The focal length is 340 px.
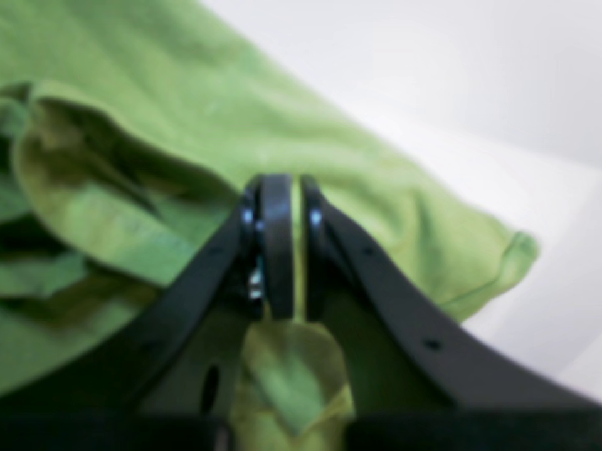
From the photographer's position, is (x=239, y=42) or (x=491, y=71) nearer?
(x=239, y=42)

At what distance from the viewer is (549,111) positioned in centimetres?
20.1

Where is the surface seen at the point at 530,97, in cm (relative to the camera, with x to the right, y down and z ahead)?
(12.8, -7.2, 19.4)

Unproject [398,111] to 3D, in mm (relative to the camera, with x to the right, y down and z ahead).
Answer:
(48, -56, 169)

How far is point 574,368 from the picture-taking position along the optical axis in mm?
253

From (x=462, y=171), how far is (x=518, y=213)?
5.1cm

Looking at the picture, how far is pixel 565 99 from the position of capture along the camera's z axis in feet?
0.666

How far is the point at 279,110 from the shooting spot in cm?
13.5

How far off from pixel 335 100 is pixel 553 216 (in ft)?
0.531

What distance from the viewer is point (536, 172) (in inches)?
8.08

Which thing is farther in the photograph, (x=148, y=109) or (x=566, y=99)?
(x=566, y=99)

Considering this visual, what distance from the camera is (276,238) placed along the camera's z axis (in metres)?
0.092

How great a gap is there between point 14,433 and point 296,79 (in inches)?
5.29

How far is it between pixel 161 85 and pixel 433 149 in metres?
0.132

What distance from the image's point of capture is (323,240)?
0.092m

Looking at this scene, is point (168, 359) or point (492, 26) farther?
point (492, 26)

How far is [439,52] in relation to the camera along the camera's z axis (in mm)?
171

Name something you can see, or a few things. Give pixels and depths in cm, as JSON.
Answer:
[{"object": "T-shirt", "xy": [205, 93], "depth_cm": 13.0}]
